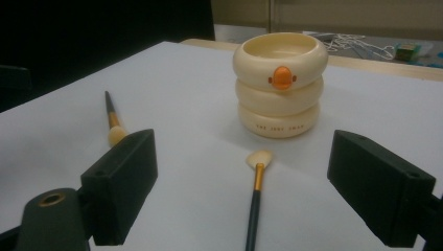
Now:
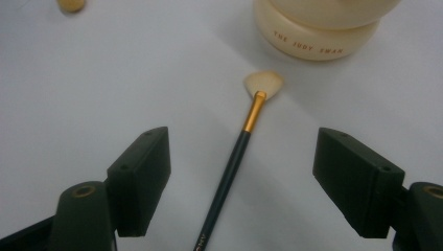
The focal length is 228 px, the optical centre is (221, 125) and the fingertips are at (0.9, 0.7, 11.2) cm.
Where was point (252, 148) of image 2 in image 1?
[265, 200]
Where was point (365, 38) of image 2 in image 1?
[315, 114]
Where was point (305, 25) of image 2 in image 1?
[273, 115]
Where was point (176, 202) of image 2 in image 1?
out of view
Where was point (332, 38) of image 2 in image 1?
[294, 119]
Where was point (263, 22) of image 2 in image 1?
[248, 122]
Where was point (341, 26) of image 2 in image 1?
[295, 110]
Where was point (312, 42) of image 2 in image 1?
[282, 124]
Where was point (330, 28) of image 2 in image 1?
[289, 113]
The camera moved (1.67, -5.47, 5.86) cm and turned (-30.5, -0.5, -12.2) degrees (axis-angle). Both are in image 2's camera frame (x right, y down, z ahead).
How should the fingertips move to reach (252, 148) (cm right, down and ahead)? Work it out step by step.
Same point in image 1: (265, 200)
Lens distortion: small
With the camera's turn undone = (265, 200) rotated by (30.5, 0.5, 12.2) degrees = (262, 84)
Shift in y = 84 − 148 = -64 px
Pixels from centre = 84 − 125 = -41 px
Depth = (focal length × move down − pixels from centre × move ahead) / shift = (228 × (-5.47) − (-41) × 5.86) / (-64) = (-1247.16 − (-240.26)) / (-64) = -1006.9 / (-64) = 15.7 cm
Right of the camera = (x − centre x) × depth / focal length = (252 − 221) × 15.7 / 228 = 2.1 cm
Down from the camera = (y − centre y) × depth / focal length = (148 − 125) × 15.7 / 228 = 1.6 cm
From the fingertips = (right, down, depth) − fingertips = (2.1, 1.6, 15.7) − (0.9, 0.7, 11.2) = (1.2, 0.9, 4.5) cm
Between the fingers? no
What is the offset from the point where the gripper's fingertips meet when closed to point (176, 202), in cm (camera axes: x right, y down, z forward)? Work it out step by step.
Same point in image 1: out of view, so can't triangulate
Depth by eye ≈ 15.2 cm
Right of the camera = (x − centre x) × depth / focal length = (176 − 221) × 15.2 / 228 = -3.0 cm
Down from the camera = (y − centre y) × depth / focal length = (202 − 125) × 15.2 / 228 = 5.1 cm
From the fingertips = (right, down, depth) − fingertips = (-3.0, 5.1, 15.2) − (0.9, 0.7, 11.2) = (-3.9, 4.4, 4.0) cm
Between the fingers? no
